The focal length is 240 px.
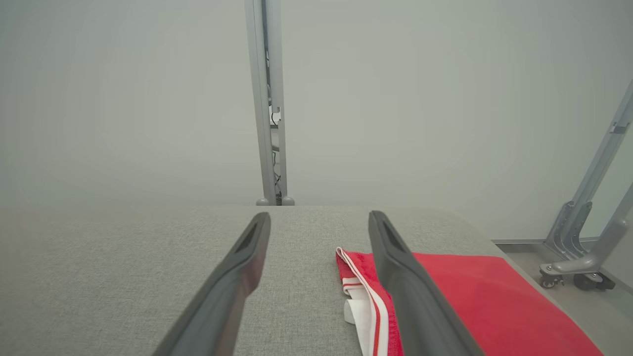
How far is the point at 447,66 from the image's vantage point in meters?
0.589

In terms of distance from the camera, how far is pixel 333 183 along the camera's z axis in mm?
723

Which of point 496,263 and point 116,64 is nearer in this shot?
point 496,263

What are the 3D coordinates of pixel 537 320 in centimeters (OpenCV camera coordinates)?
(19.7, 10.9, 20.9)

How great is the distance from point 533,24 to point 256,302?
2.718ft

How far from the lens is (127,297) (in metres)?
0.240

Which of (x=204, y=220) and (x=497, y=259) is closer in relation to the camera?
(x=497, y=259)

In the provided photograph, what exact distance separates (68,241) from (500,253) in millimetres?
592

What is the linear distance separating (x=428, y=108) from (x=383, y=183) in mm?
231

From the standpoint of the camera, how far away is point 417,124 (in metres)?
0.648

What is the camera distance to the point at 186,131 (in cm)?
63.8

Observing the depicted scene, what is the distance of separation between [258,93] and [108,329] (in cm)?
55.7

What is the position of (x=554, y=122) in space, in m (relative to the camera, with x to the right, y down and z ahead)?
(0.646, -0.205, 0.639)

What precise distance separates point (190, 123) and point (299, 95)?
11.52 inches

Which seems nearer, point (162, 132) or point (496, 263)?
point (496, 263)

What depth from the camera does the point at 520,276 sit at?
279mm

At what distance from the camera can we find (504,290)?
0.776 feet

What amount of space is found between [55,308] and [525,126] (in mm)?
971

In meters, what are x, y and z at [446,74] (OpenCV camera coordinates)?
(0.323, -0.305, 0.597)

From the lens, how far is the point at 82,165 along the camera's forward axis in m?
0.657

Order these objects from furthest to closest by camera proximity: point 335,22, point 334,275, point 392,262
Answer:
point 335,22, point 334,275, point 392,262

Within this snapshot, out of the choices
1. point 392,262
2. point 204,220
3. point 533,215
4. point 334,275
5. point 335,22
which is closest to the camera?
point 392,262

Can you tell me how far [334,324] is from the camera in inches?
8.86
